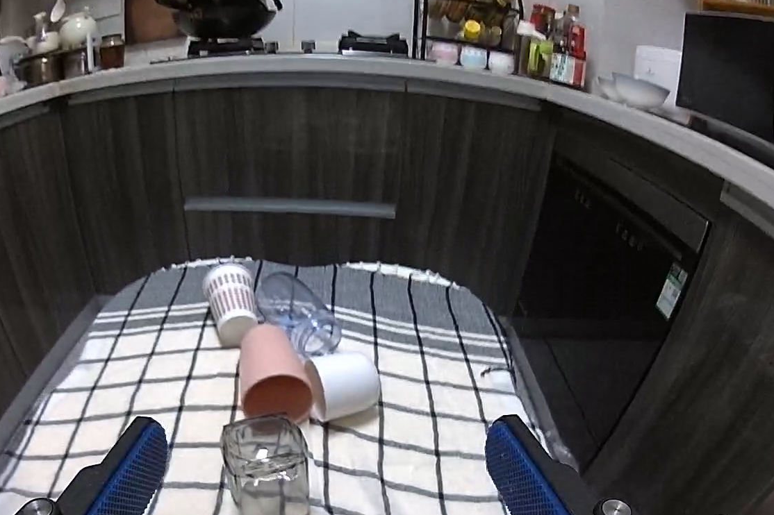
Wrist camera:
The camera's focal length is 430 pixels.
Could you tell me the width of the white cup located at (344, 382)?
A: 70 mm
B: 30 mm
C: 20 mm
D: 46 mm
A: 70 mm
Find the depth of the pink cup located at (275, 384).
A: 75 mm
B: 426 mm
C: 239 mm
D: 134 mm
B: 426 mm
